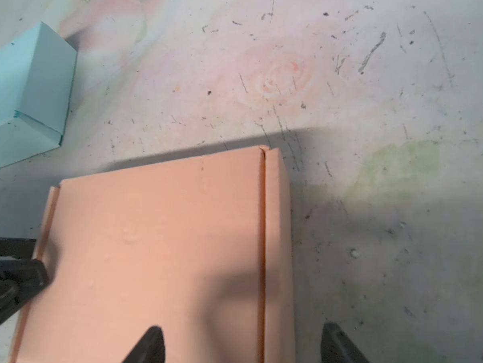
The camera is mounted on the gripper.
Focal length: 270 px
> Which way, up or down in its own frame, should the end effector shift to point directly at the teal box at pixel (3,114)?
Up.
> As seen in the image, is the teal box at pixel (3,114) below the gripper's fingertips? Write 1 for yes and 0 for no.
0.
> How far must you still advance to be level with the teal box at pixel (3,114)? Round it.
Approx. 18 cm.
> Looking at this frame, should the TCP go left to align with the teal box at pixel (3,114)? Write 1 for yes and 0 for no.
1
